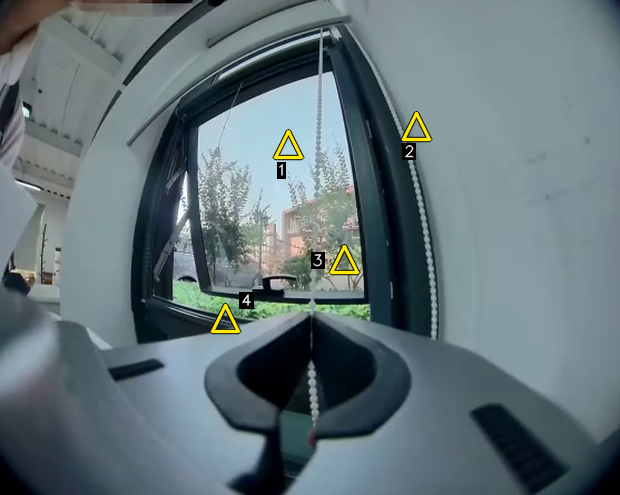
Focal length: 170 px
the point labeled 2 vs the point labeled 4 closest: point labeled 2
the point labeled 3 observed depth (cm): 46.6
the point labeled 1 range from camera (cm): 47.5
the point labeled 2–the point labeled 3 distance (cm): 36.2
